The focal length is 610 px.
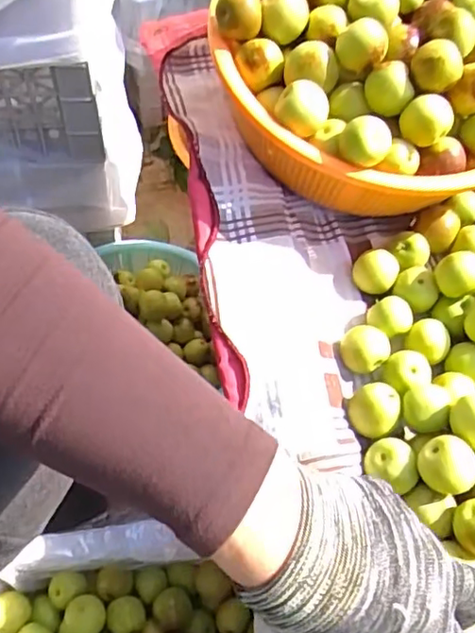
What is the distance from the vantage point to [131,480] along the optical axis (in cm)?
26.2

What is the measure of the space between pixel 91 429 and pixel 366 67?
30.9 cm

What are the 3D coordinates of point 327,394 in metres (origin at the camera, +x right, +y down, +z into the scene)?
(0.058, 0.051, 0.397)

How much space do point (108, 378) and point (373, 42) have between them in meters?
0.293

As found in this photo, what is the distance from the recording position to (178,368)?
0.932 ft

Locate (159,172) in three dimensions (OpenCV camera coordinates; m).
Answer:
(-0.128, -0.234, 0.982)

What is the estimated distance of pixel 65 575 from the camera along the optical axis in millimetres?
524

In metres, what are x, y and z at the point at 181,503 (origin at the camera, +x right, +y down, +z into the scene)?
(-0.024, 0.079, 0.257)

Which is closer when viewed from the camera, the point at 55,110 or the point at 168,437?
the point at 168,437

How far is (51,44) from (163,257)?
330 millimetres

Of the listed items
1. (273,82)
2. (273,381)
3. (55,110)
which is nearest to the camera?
(273,381)

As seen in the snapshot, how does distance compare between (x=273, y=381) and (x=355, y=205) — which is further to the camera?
(x=355, y=205)

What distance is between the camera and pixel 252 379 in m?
0.399

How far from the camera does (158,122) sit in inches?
40.71

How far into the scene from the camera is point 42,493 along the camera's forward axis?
0.405 meters

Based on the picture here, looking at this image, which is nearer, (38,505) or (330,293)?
(38,505)

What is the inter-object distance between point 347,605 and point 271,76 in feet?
1.125

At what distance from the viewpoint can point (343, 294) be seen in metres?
0.463

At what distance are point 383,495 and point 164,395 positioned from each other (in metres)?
0.122

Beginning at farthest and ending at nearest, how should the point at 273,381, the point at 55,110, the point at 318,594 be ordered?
the point at 55,110
the point at 273,381
the point at 318,594

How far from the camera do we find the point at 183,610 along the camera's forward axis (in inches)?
20.49

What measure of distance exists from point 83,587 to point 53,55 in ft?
1.553

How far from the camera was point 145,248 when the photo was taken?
80.3 centimetres
